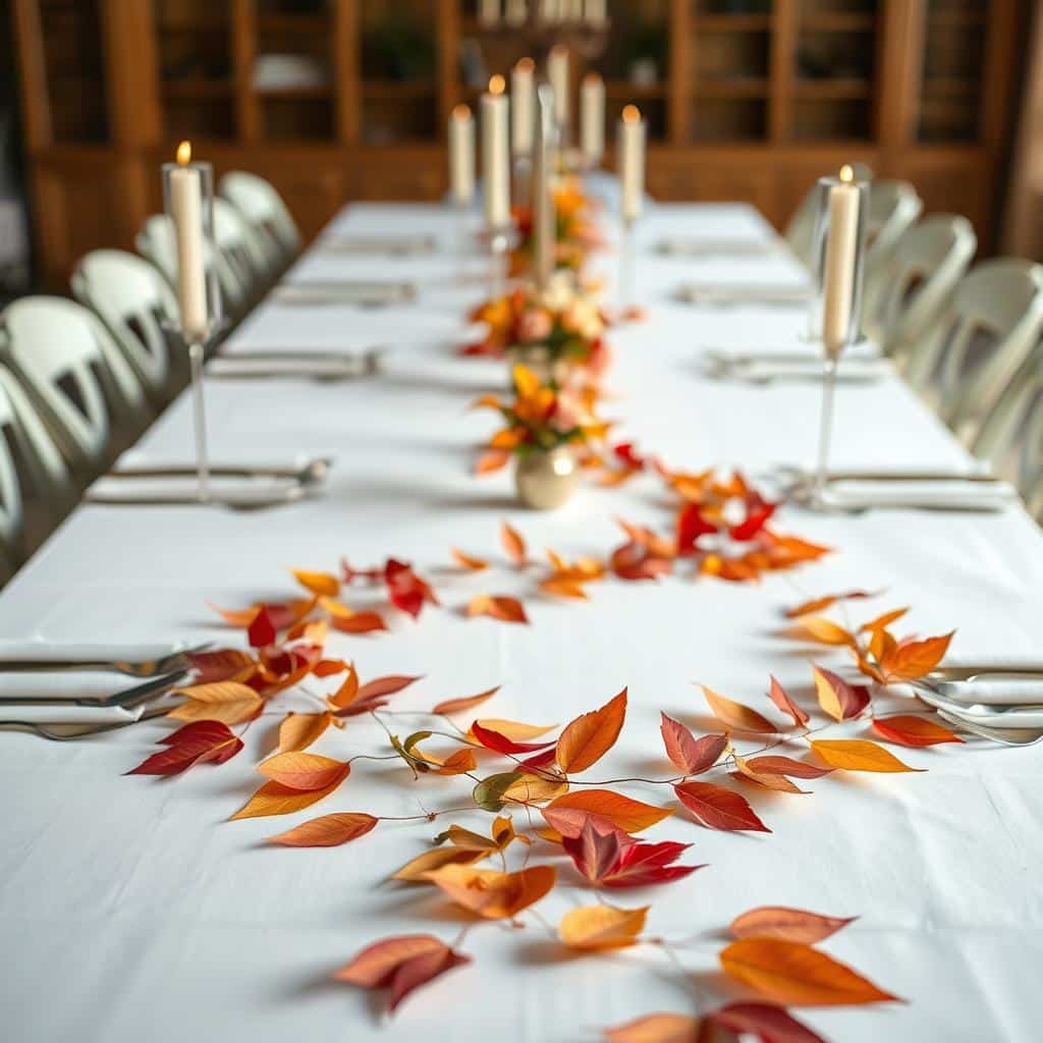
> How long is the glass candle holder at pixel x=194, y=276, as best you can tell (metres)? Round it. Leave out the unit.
0.3
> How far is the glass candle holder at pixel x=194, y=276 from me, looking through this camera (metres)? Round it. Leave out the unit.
2.0
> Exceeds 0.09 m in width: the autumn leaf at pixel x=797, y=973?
No.
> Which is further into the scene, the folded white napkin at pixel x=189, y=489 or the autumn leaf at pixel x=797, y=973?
folded white napkin
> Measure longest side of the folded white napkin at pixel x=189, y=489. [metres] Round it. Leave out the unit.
0.2
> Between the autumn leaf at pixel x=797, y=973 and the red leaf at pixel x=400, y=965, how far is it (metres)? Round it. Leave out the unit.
0.3
